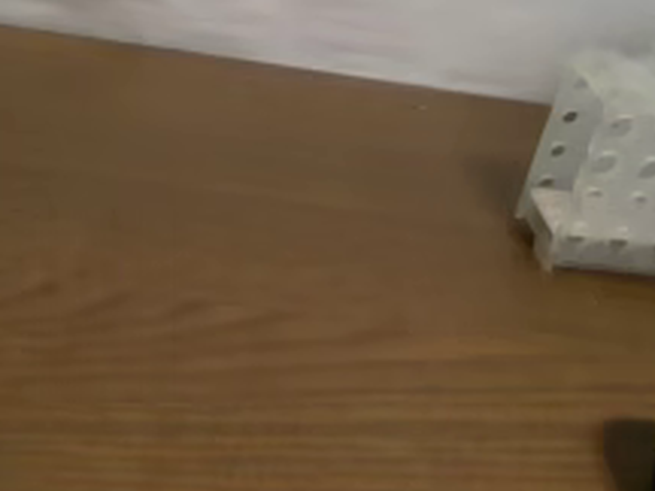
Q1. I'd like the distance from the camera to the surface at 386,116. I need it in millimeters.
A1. 606 mm

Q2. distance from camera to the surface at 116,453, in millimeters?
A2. 337 mm

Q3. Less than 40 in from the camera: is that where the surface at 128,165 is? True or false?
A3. True

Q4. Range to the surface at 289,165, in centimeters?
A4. 52.9 cm

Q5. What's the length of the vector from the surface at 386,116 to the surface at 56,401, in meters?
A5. 0.320 m

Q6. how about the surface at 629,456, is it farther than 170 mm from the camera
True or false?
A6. True

